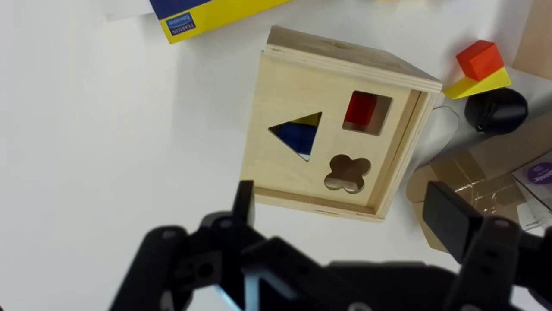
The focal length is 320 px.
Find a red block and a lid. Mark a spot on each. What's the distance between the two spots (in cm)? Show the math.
Red block: at (479, 60), depth ≈ 34.9 cm
Lid: at (330, 134), depth ≈ 27.7 cm
Gap across the image ≈ 19.6 cm
Depth gap = 34.9 - 27.7 = 7.2 cm
Distance = sqrt(gap across the image^2 + depth gap^2) = sqrt(19.6^2 + 7.2^2) = 20.9 cm
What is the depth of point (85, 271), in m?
0.534
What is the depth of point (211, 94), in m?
0.392
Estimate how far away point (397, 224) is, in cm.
47.8
